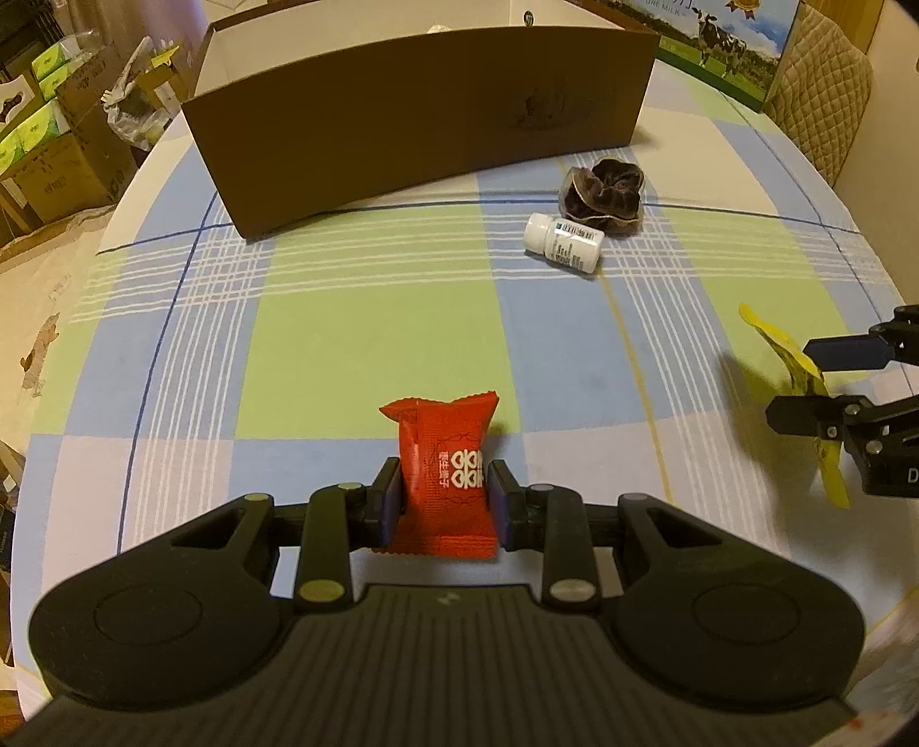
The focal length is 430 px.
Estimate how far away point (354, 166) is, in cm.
25.8
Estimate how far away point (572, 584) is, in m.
0.06
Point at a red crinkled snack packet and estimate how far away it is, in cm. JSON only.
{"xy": [445, 520], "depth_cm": 14.1}
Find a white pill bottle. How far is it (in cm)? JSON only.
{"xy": [566, 242], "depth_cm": 23.9}
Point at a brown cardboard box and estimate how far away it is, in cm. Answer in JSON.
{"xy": [323, 104], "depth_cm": 21.0}
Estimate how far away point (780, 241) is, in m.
0.28
